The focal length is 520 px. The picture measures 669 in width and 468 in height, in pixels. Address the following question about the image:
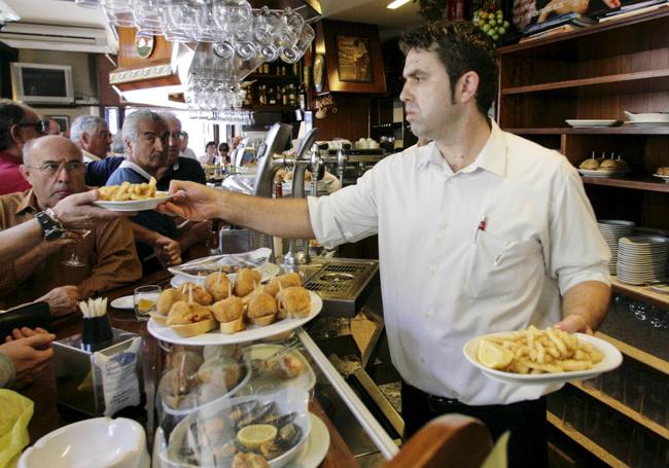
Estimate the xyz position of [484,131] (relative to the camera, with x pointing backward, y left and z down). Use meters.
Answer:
(-1.59, -0.46, -0.31)

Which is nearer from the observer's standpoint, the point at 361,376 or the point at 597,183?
the point at 361,376

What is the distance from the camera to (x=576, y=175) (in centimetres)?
150

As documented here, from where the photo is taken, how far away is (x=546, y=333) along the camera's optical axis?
105 centimetres

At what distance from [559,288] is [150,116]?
109 inches

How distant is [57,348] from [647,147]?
3007mm

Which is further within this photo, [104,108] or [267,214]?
[104,108]

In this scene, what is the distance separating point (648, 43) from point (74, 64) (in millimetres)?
9764

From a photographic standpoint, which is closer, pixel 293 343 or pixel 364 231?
pixel 293 343

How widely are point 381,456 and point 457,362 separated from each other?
78 cm

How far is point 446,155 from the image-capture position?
161 cm

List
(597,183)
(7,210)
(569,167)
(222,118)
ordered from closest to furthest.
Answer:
(569,167) < (7,210) < (597,183) < (222,118)

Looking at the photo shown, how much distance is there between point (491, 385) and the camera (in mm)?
1496

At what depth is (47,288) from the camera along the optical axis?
2180 mm

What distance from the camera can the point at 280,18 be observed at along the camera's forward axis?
3.12 metres

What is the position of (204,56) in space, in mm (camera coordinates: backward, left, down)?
(-4125, 1034, -1414)

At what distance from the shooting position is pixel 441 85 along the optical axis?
5.04ft

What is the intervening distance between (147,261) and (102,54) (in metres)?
8.45

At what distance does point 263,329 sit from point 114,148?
5612 mm

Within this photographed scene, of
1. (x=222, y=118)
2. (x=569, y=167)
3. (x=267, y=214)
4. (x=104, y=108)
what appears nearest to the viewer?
(x=569, y=167)

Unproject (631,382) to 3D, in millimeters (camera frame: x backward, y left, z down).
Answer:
(-2678, -1530, 764)

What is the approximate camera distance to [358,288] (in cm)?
190

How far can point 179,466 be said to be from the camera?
2.76 feet
